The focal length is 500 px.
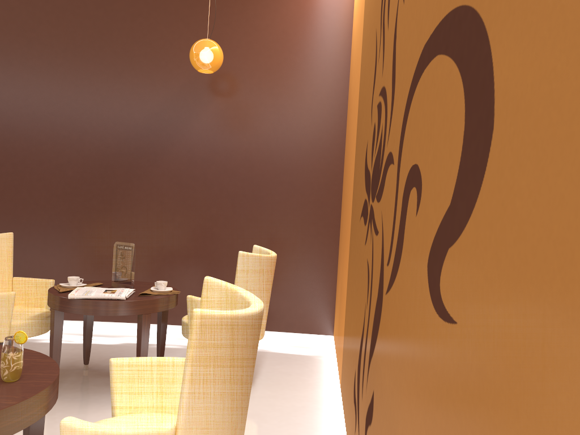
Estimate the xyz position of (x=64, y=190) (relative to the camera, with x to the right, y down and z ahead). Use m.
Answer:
(-2.22, -0.26, 4.93)

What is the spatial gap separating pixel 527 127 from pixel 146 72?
4.90 meters

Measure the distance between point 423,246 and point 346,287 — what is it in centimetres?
248

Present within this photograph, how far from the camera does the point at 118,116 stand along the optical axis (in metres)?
4.97

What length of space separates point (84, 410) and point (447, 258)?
294cm

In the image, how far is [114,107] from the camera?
16.3 ft

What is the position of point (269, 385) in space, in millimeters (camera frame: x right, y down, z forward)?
(-155, 1256, 3758)

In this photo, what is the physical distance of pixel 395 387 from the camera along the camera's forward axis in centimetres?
133

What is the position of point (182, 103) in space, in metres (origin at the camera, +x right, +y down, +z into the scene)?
(-1.07, -1.13, 5.00)

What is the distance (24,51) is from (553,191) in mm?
5416

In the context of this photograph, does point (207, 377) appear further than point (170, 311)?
No

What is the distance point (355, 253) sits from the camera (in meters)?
2.88

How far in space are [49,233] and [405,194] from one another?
445 cm

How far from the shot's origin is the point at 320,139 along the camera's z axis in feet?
16.3

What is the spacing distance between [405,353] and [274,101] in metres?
4.08

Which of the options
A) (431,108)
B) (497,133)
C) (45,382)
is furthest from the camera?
(45,382)

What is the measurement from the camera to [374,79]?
2414 millimetres

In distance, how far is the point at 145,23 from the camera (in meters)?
4.98

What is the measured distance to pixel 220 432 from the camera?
1534 millimetres

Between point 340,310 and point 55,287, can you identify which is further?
point 340,310

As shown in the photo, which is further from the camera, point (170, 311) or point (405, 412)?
point (170, 311)

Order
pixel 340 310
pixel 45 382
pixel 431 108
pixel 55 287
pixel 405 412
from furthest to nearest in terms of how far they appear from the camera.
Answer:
pixel 340 310 > pixel 55 287 > pixel 45 382 > pixel 405 412 > pixel 431 108

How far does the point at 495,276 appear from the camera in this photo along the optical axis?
65 centimetres
